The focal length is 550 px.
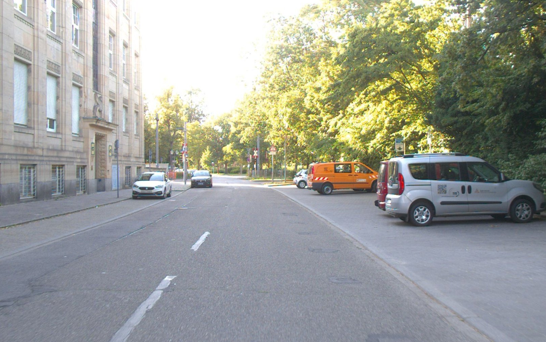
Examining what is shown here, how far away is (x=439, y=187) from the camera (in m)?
14.8

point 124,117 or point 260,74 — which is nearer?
point 124,117

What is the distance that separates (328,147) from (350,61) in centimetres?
1599

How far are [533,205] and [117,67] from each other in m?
29.5

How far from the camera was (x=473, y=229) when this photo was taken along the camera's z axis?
44.0 feet

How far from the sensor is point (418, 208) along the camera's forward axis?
48.6 ft

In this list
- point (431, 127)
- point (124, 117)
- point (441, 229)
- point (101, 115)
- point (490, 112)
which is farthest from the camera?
point (124, 117)

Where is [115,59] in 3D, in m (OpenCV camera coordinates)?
(-10.66, -7.17, 37.12)

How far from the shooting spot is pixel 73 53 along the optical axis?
29.0m

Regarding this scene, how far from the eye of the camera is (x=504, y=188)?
14855mm

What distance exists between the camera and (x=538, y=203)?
1481 centimetres

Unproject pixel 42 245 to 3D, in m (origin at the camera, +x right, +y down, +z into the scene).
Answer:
(-4.96, 1.52, 11.79)

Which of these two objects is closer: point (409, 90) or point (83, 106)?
point (409, 90)

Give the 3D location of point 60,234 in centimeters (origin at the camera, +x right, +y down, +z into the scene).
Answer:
(-528, 151, 1357)

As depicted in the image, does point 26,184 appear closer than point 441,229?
No

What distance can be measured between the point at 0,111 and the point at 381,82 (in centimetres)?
2033

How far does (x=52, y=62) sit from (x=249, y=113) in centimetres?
3592

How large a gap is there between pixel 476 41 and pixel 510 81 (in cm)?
383

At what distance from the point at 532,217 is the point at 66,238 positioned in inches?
489

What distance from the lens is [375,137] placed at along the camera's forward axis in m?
36.7

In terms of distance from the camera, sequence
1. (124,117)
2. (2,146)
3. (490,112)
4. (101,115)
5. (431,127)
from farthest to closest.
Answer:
(124,117) → (101,115) → (431,127) → (2,146) → (490,112)

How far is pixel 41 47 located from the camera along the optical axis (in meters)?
24.6

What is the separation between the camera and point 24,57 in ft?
76.0
